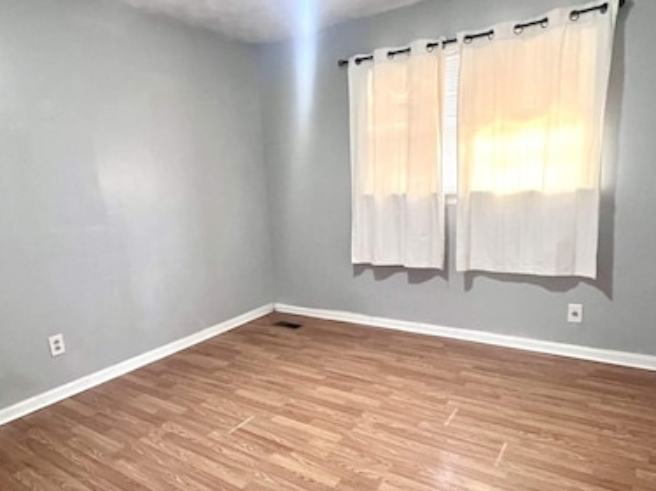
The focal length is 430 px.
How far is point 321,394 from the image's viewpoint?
2.44m

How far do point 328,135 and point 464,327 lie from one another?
1834mm

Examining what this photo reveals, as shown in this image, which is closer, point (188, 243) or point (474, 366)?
point (474, 366)

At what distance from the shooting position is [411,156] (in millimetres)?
3104

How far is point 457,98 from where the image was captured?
9.54 ft

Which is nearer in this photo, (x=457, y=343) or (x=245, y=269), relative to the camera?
(x=457, y=343)

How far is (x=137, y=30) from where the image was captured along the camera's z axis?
2862 millimetres

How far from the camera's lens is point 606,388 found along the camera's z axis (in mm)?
2374

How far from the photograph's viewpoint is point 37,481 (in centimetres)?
175

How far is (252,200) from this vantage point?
3.83m

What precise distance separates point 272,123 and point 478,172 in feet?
6.02

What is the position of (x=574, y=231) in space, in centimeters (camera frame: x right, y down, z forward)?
(146, -7, 264)

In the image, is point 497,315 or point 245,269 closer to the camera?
point 497,315

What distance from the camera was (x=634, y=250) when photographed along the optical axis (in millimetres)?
2564

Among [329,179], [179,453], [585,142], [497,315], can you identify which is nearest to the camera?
[179,453]

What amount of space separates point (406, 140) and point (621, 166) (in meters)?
1.29

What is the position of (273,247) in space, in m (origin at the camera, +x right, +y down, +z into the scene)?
(-0.52, 0.03, 4.04)

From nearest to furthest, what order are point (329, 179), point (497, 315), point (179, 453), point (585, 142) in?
1. point (179, 453)
2. point (585, 142)
3. point (497, 315)
4. point (329, 179)

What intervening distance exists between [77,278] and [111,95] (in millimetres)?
1165

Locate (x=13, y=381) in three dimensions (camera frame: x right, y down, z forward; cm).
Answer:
(-174, 76, 228)

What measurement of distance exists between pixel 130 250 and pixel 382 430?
1988 mm

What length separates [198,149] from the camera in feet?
10.9

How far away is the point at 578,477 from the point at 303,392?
138cm
